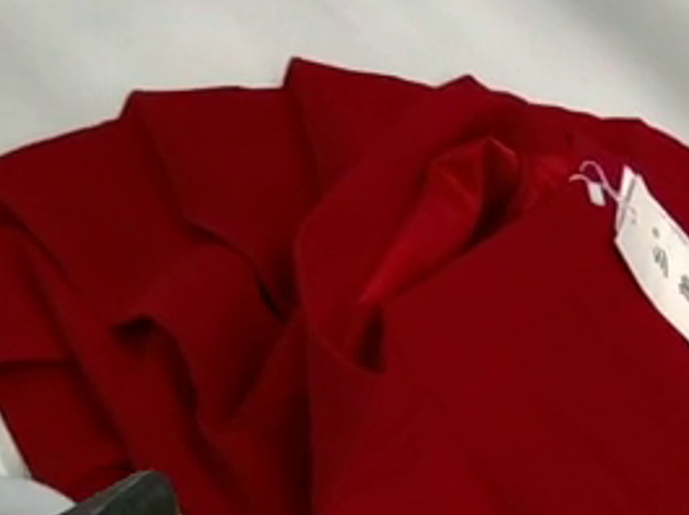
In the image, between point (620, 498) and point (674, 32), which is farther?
point (674, 32)

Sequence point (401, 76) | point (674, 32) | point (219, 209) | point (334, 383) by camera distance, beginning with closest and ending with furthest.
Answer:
point (334, 383)
point (219, 209)
point (401, 76)
point (674, 32)

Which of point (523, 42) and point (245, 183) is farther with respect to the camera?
point (523, 42)

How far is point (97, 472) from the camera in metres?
0.421

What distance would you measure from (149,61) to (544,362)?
11.28 inches

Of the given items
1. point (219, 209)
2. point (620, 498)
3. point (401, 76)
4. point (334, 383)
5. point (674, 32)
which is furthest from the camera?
point (674, 32)

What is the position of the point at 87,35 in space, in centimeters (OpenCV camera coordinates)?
(-13.5, -11.6, 58.1)

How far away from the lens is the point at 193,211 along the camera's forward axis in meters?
0.505

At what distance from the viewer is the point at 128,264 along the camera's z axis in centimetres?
48.2

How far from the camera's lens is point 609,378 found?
16.49 inches

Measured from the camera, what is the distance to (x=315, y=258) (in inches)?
14.73

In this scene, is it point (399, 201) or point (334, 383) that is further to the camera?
point (399, 201)

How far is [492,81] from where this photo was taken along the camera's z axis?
23.93 inches

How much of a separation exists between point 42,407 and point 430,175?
0.188 meters

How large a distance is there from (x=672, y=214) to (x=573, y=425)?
15.3cm

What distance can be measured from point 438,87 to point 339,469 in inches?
11.81

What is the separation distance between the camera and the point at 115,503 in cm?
13.2

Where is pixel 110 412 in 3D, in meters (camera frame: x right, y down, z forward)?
(-0.094, 0.063, 0.423)

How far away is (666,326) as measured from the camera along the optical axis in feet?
1.439

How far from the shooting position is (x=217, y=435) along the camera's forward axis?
0.398 metres

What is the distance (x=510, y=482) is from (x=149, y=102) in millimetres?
279

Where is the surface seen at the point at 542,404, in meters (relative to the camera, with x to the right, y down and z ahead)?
(0.081, 0.060, 0.408)

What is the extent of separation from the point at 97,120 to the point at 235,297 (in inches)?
6.12
